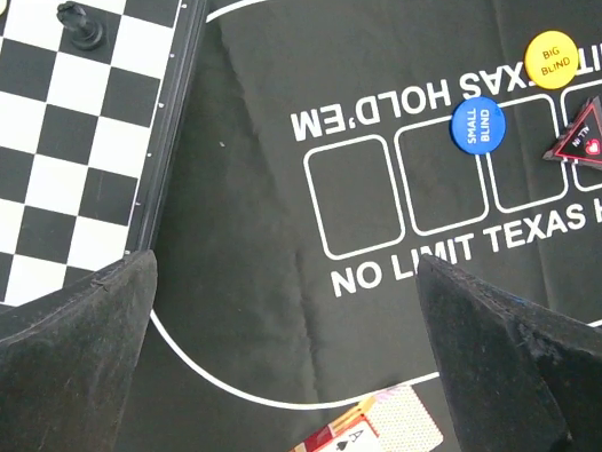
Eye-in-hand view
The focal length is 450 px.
Query: Moving the blue disc at (478, 119) which way, right or left, would make it less off-centre in the picture?
A. left
B. right
Result: A.
Query: To set a cup down as far from the blue disc at (478, 119) as possible, which side of the image should it go on, right or left?
A. left
B. right
Result: A.
Query: If this photo were printed mirror-reversed across a two-page spread, which page would the chessboard at (60, 139) be on, left or right?
A. right
B. left
Result: A.
